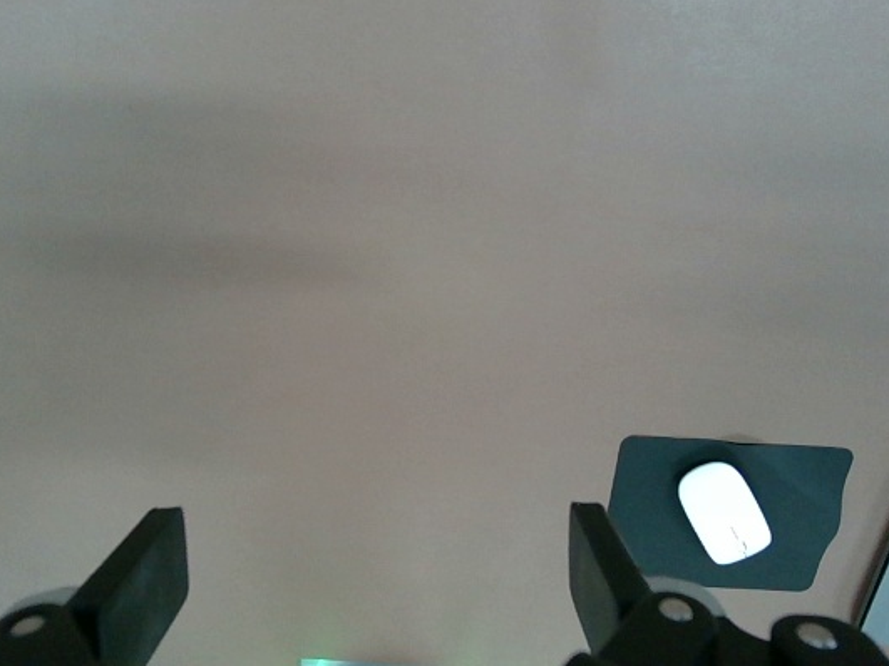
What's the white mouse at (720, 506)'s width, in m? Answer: 0.055
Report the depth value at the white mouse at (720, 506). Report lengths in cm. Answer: 54.9
